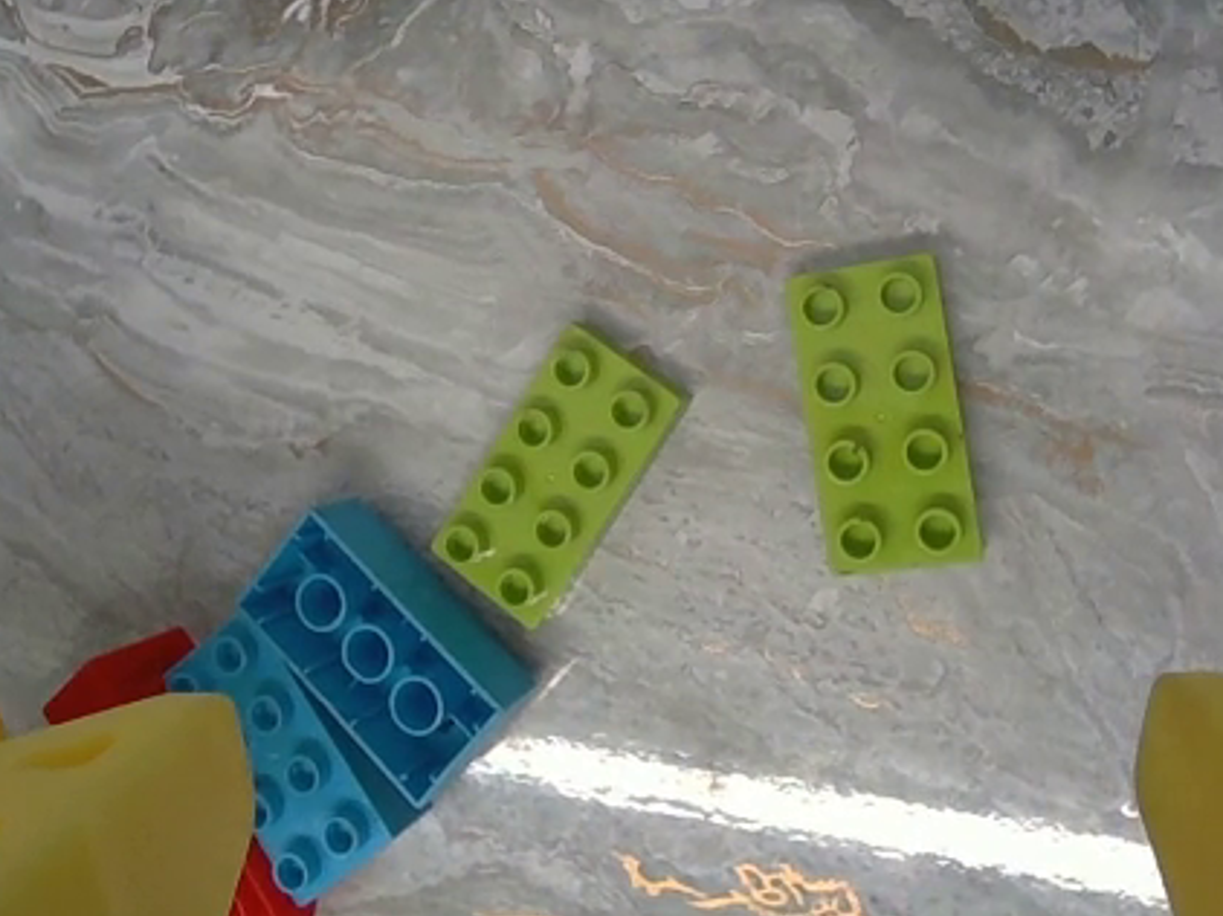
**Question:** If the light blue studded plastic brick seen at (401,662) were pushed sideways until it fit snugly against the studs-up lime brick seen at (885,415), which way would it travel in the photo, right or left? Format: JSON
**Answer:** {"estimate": "right"}

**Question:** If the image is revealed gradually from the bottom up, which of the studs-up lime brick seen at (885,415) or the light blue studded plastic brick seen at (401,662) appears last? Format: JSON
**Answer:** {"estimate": "the studs-up lime brick"}

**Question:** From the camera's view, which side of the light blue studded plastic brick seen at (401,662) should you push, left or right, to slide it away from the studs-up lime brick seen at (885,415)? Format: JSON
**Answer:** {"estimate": "right"}

